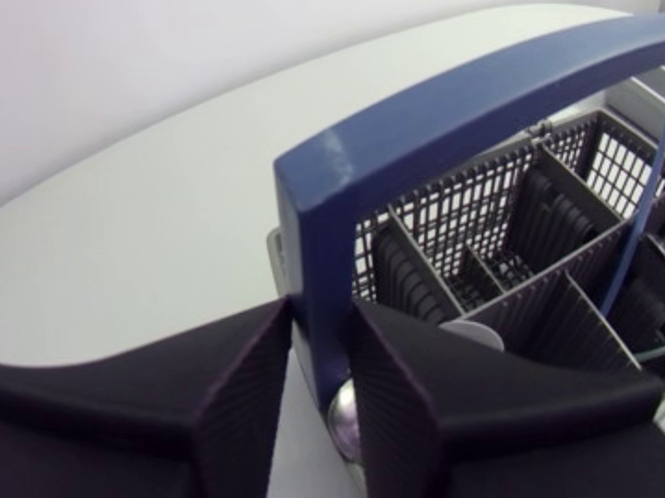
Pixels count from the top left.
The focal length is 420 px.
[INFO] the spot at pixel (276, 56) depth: 0.523 meters.
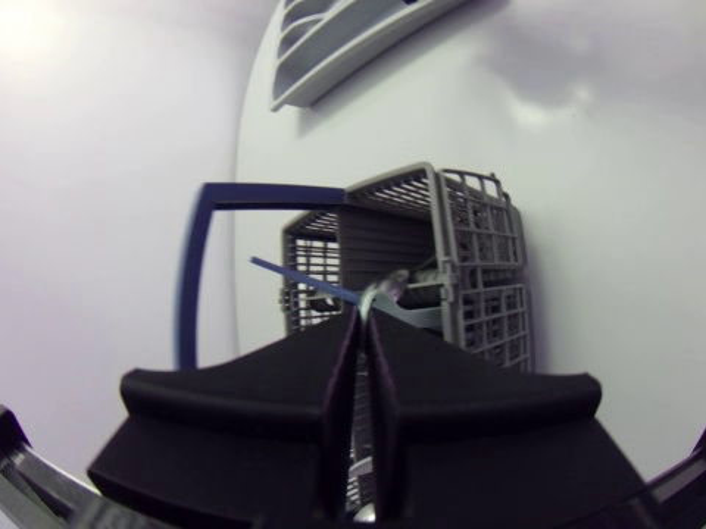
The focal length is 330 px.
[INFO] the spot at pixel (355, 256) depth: 0.209 meters.
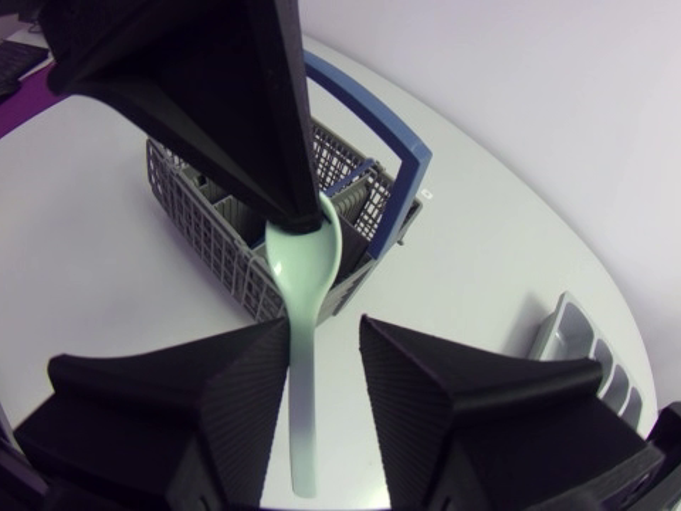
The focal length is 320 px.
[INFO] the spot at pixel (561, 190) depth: 0.563 meters.
